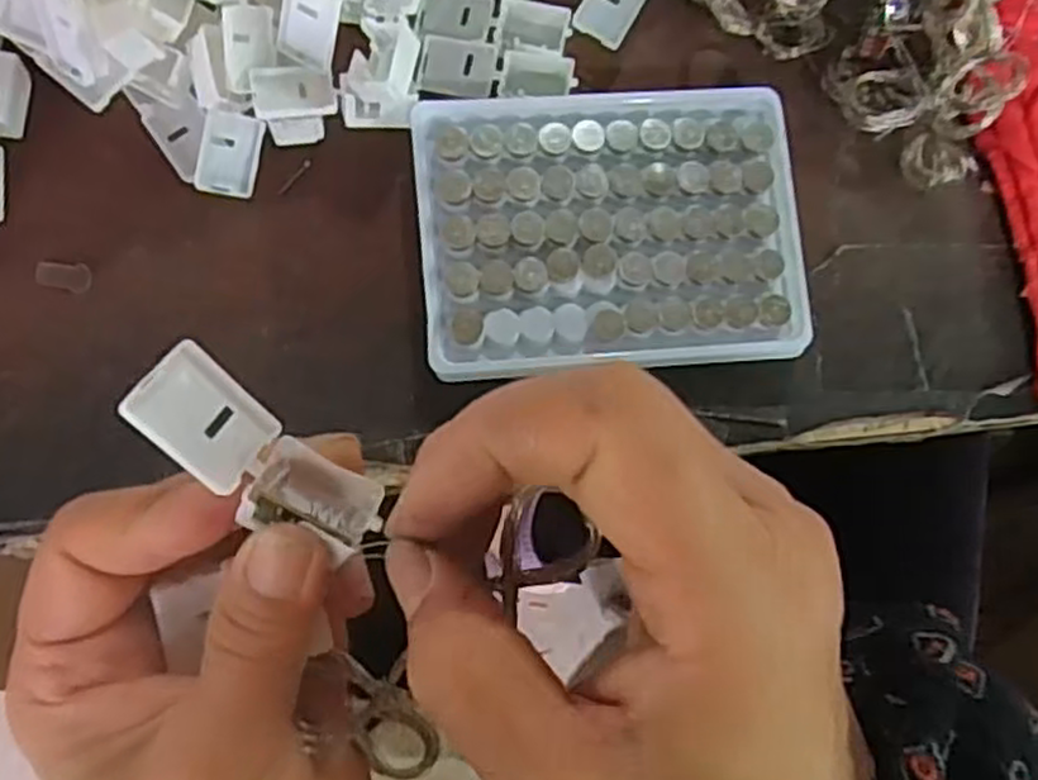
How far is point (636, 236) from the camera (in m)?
0.299
